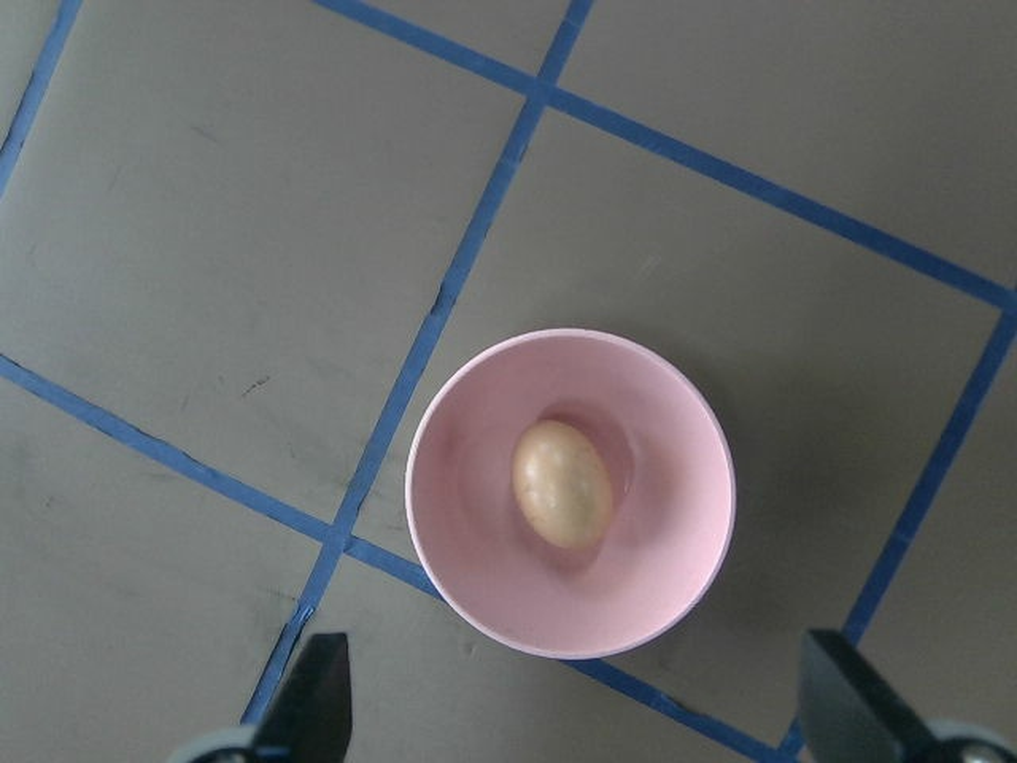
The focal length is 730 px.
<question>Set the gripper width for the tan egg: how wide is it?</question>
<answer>4.3 cm.</answer>
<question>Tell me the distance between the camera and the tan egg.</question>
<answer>33.3 cm.</answer>
